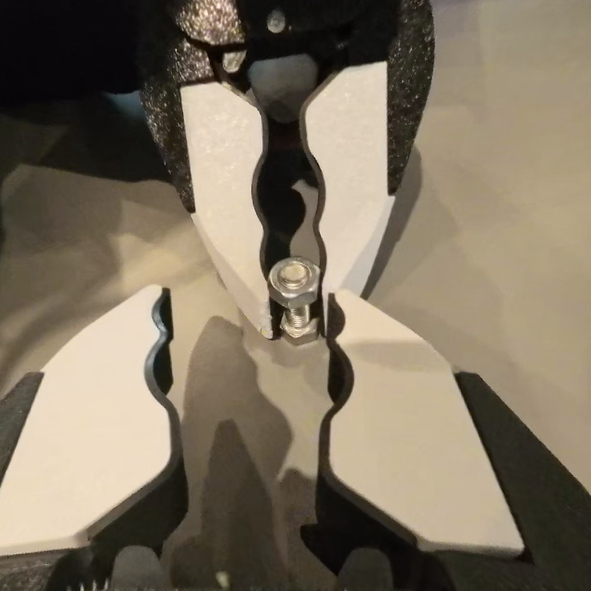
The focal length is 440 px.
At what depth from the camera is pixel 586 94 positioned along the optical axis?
9.81 inches

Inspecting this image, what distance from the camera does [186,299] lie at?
19.2cm

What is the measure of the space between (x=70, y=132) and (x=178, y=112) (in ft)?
0.53

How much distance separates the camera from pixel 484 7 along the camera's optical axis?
30.4 cm

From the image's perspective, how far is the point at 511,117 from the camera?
24.3cm

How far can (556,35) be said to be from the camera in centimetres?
28.0

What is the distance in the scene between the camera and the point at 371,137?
0.488ft

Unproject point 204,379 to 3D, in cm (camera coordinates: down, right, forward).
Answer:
(3.4, -3.7, 17.0)

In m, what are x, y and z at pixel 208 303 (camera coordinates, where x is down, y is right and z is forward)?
(0.004, -0.040, 0.190)

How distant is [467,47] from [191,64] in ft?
0.66

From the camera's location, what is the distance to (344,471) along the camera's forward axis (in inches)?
2.75

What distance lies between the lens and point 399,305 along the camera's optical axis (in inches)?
7.24

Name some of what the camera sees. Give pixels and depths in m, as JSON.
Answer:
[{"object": "silver bolt", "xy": [296, 317], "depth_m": 0.162}, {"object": "beige table", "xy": [579, 199], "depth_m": 0.209}, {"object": "hex nut", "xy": [281, 287], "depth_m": 0.148}]
